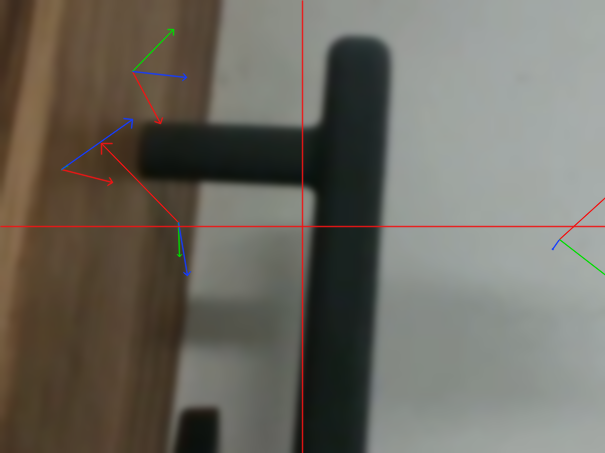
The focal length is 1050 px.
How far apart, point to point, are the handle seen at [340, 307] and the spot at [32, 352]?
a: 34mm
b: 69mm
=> b
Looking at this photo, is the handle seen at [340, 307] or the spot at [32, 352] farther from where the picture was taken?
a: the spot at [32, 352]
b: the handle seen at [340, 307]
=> b
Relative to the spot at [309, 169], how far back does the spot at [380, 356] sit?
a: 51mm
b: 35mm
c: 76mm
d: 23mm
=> a
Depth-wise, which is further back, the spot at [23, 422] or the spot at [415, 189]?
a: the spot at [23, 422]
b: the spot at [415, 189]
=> b
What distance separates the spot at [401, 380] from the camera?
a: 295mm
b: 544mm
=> a
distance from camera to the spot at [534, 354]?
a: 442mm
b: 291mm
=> b
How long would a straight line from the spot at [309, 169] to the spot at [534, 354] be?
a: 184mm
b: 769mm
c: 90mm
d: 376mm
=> c
